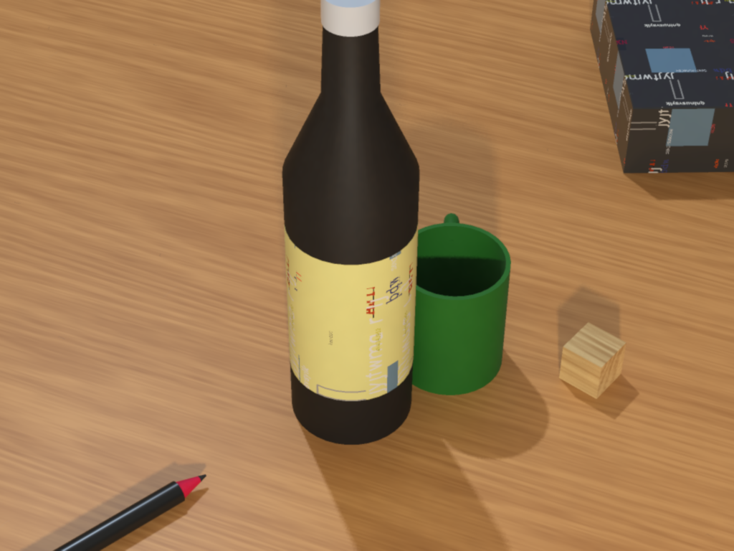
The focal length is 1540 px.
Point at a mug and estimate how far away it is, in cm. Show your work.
Location: (459, 323)
Edge pixels: (458, 394), (465, 224)
Span in pixels = √((465 - 458)² + (394 - 224)²) = 170 px
Actual span ≈ 10.8 cm
Depth = focal length · actual span / span in pixels = 1540 · 10.8 / 170 = 97.8 cm
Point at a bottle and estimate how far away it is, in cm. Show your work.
Location: (350, 243)
Edge pixels: (284, 222), (417, 222)
Span in pixels = 417 - 284 = 133 px
Actual span ≈ 7.4 cm
Depth = focal length · actual span / span in pixels = 1540 · 7.4 / 133 = 85.7 cm
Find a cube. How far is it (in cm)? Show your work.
Location: (592, 360)
Edge pixels: (576, 387), (607, 332)
Span in pixels = √((607 - 576)² + (387 - 332)²) = 63 px
Actual span ≈ 4.0 cm
Depth = focal length · actual span / span in pixels = 1540 · 4.0 / 63 = 97.8 cm
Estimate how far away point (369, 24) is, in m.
0.769
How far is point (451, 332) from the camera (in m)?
0.938
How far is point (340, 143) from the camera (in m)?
0.807
